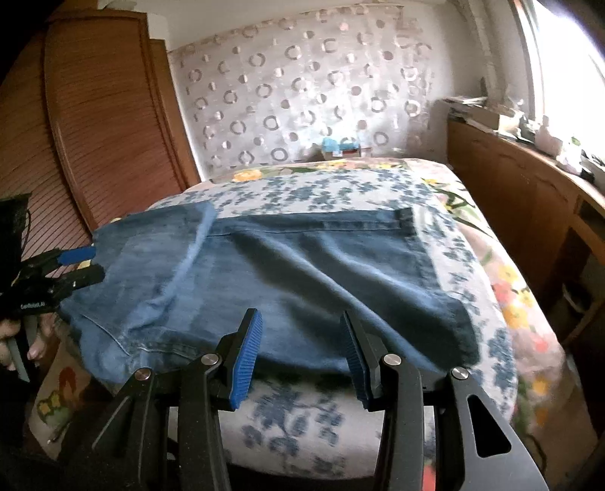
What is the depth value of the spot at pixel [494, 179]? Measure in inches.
About 45.5 inches from the camera.
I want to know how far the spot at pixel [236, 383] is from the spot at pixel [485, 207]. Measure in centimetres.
Roughly 192.3 centimetres in a straight line.
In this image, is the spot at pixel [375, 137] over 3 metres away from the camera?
no
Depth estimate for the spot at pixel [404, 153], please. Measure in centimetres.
181.0 centimetres from the camera.
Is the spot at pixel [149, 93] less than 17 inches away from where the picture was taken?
no
